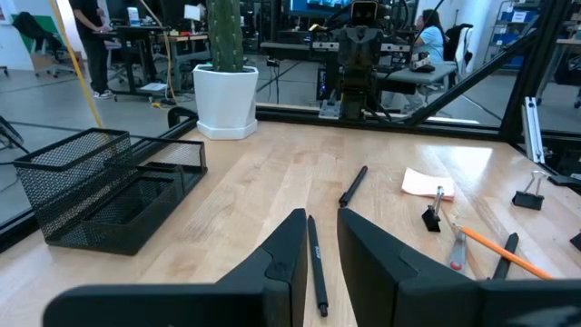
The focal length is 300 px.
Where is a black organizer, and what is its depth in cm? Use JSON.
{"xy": [105, 187], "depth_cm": 34.9}
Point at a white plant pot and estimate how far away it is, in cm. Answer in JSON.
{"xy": [224, 89], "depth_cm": 57.1}
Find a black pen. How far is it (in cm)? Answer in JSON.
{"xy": [315, 250], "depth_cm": 32.1}
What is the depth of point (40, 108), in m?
3.56
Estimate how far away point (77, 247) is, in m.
0.32
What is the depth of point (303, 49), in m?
1.25
